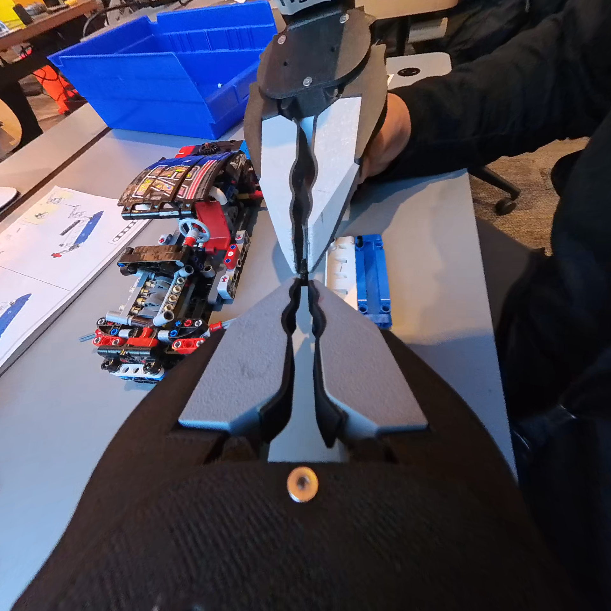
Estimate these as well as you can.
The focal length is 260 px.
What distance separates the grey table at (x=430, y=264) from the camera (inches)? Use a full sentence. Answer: The distance from the camera to the grey table at (x=430, y=264) is 8.3 inches.
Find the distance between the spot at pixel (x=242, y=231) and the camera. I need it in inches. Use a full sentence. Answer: The range from the camera to the spot at pixel (x=242, y=231) is 9.5 inches.
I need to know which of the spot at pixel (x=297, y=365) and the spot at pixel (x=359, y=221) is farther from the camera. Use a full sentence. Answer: As for the spot at pixel (x=297, y=365) and the spot at pixel (x=359, y=221), the farther away is the spot at pixel (x=359, y=221).
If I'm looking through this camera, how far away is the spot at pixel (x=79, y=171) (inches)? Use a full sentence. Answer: The spot at pixel (x=79, y=171) appears at a camera distance of 15.6 inches.
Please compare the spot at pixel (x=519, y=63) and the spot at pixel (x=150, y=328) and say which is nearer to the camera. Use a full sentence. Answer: Of the spot at pixel (x=519, y=63) and the spot at pixel (x=150, y=328), nearest the camera position is the spot at pixel (x=150, y=328).
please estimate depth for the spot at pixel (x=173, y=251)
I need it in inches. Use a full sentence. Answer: From where the picture was taken, the spot at pixel (x=173, y=251) is about 7.3 inches away.
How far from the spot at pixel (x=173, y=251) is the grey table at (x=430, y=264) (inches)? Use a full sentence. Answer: The grey table at (x=430, y=264) and the spot at pixel (x=173, y=251) sit about 7.8 inches from each other.
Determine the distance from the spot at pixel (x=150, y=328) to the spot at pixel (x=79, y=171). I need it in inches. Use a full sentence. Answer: The estimated distance from the spot at pixel (x=79, y=171) to the spot at pixel (x=150, y=328) is 15.4 inches.
